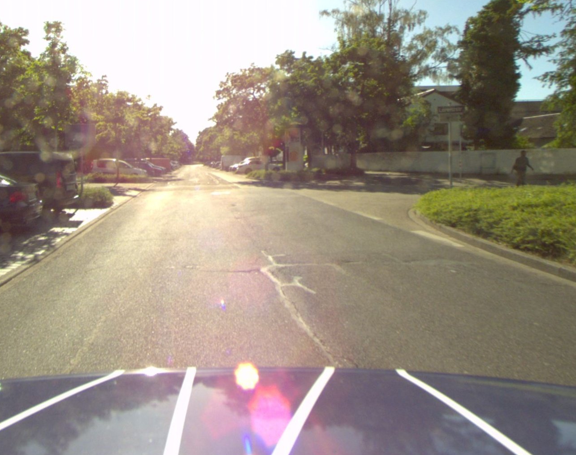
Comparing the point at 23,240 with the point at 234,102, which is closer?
the point at 23,240

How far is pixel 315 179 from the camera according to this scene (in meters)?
27.9

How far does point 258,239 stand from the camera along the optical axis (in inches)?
326

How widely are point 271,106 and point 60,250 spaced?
82.2ft

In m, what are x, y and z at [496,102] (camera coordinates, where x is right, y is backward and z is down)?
(13.55, -30.67, -8.61)

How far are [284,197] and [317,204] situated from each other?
8.84ft

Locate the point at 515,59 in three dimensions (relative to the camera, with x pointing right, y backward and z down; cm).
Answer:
(1456, -2995, -1131)

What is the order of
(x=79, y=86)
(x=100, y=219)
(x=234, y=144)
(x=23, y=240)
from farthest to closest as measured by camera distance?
(x=234, y=144)
(x=79, y=86)
(x=100, y=219)
(x=23, y=240)

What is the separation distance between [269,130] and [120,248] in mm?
27004

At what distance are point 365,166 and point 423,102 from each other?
1039 centimetres

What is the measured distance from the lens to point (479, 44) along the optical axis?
2857 cm

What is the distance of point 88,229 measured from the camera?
30.6 ft

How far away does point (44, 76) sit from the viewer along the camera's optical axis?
40.6 ft

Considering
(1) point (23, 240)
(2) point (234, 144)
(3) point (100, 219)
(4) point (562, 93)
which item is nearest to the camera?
(1) point (23, 240)

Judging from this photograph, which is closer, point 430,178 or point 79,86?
point 79,86

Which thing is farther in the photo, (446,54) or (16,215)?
(446,54)

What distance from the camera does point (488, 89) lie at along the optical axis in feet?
97.6

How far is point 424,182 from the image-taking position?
83.9 feet

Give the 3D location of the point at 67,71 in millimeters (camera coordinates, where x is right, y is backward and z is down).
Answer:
(-7081, -11410, -4946)

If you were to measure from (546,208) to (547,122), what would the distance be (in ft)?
169

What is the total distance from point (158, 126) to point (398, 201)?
90.6 ft

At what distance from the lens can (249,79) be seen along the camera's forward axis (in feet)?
100

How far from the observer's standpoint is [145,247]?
7495 mm
